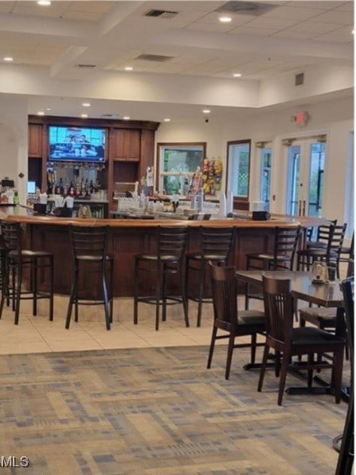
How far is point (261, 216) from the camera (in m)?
8.070
